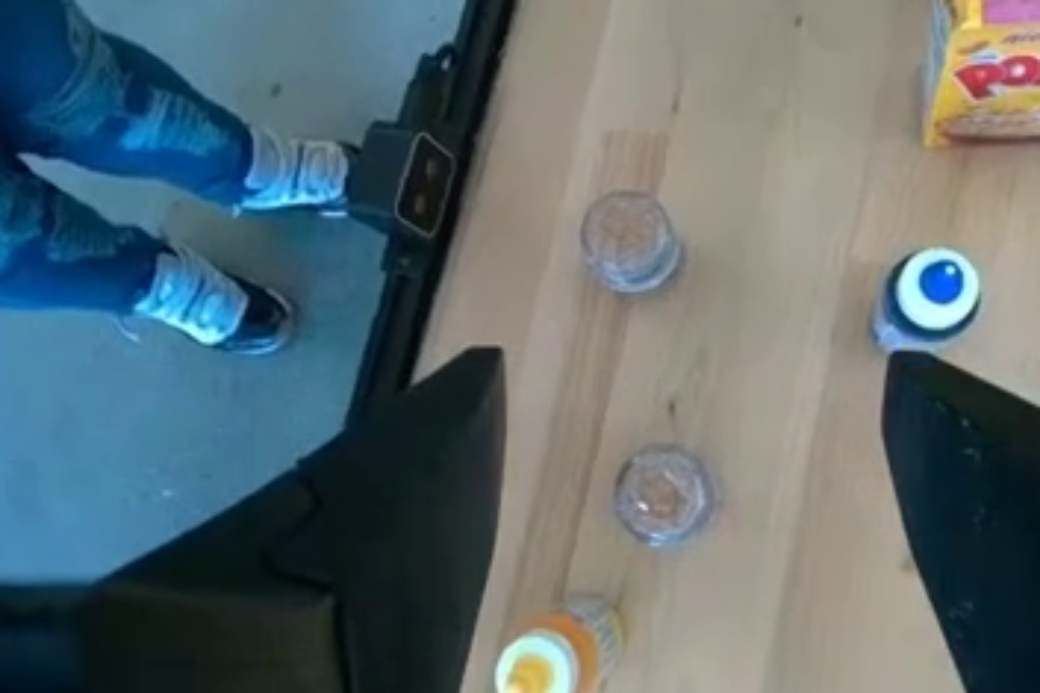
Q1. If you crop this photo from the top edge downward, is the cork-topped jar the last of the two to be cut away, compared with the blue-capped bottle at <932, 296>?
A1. yes

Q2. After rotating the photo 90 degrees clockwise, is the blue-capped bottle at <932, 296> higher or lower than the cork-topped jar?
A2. lower

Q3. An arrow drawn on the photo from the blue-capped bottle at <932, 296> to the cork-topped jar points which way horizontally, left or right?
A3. left

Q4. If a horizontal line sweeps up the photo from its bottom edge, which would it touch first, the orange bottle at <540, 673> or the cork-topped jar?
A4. the orange bottle

